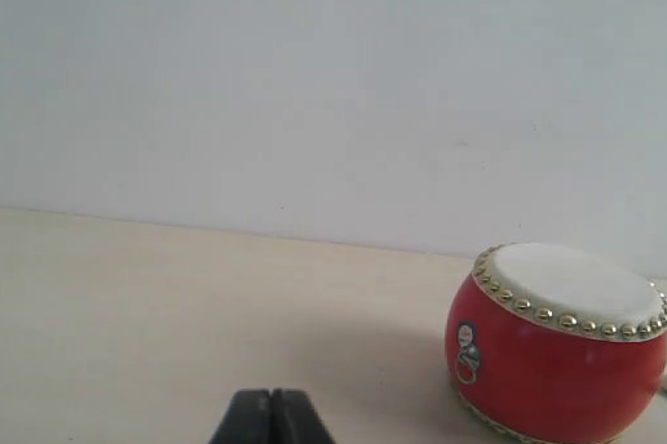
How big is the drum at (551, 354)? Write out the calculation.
Physical size: about 14.1 cm
Opposite edges: (521, 440), (588, 254)
Size in the image = sqrt((588 - 521)^2 + (440 - 254)^2) = 198 px
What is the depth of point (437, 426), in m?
0.45
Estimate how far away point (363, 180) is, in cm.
68.2
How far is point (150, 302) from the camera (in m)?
0.57
